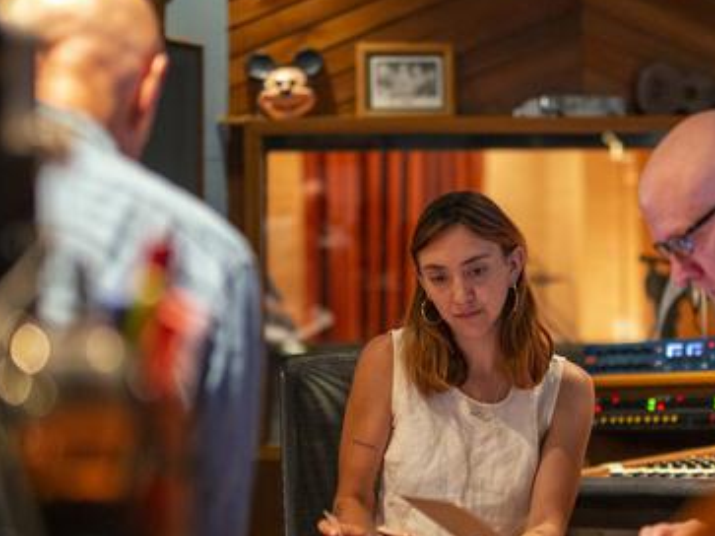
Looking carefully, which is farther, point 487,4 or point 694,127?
point 487,4

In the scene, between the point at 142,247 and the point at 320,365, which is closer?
the point at 142,247

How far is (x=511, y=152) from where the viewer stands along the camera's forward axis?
6.58 metres

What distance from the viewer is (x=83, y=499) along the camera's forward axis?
1.27 m

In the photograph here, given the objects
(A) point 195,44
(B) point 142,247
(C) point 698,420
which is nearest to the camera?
(B) point 142,247

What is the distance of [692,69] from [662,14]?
25cm

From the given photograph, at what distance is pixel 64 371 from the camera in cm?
127

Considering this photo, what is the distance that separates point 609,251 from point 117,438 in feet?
17.7

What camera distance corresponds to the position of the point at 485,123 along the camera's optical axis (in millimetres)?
6370

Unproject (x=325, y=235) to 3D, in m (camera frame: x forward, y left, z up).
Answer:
(6.60, 0.12, 0.13)

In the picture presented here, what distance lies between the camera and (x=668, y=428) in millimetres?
5633

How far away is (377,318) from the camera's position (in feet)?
21.7

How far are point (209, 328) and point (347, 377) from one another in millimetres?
1936

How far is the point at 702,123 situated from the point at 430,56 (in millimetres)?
4146

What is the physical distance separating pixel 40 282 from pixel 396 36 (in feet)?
18.0

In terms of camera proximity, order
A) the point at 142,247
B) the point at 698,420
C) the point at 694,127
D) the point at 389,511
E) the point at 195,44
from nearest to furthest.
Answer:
the point at 142,247 → the point at 694,127 → the point at 389,511 → the point at 698,420 → the point at 195,44

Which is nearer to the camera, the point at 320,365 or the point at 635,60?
the point at 320,365

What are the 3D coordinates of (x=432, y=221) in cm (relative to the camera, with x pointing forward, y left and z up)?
(340, -15, 9)

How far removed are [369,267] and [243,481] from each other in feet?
16.4

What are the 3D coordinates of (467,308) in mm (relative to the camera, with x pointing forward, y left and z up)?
(3365, -220, -81)

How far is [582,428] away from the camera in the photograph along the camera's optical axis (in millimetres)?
3441

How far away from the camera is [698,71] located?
21.6 ft

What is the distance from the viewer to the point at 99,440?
4.17ft
